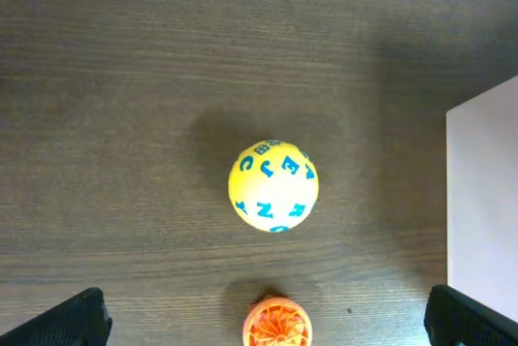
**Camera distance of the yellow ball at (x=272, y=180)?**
I'd estimate 22cm.

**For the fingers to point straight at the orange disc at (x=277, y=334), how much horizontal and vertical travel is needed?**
It needs 0cm to the right and 13cm down.

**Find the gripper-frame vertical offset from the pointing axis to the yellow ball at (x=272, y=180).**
Shift 2cm down.

